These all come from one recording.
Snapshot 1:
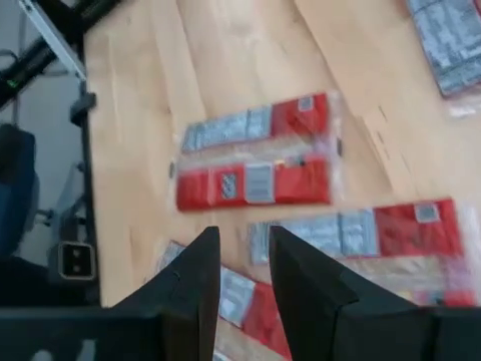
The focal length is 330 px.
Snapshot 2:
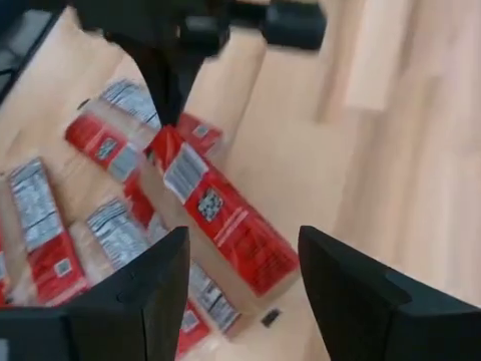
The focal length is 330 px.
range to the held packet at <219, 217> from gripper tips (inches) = 4.5
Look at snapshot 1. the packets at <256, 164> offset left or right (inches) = right by 1.0
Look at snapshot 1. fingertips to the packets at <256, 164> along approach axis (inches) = 7.7
